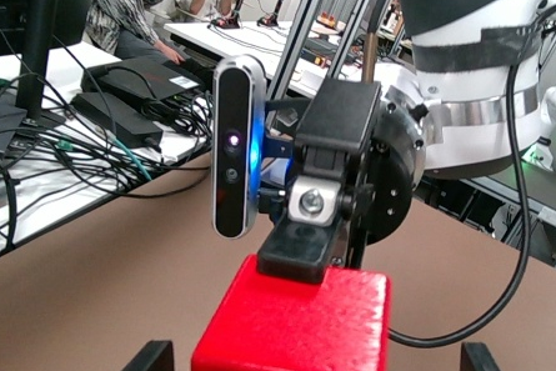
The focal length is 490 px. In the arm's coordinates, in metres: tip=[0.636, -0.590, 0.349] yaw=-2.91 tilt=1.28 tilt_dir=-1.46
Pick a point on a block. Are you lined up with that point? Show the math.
Block: pixel (290, 370)
Where the gripper would land if lowered straight down: (319, 352)
Offset right in the image ≈ -0.012 m
Offset up in the image ≈ -0.023 m
Image right, in the arm's axes = (cos(yaw), sin(yaw)) = (cos(-2.91), sin(-2.91)) = (-0.973, -0.230)
Image up, in the arm's axes = (-sin(yaw), cos(yaw)) = (0.230, -0.973)
Move = offset right × image right + offset up × image up = -0.012 × (-0.973, -0.230) + (-0.023) × (0.230, -0.973) = (0.006, 0.025) m
Target = tip + move = (0.636, -0.590) + (0.006, 0.025) = (0.642, -0.565) m
Distance to move = √(0.006² + 0.025²) = 0.026 m
Lined up (within 0.02 m)? 0.026 ≥ 0.02, so no
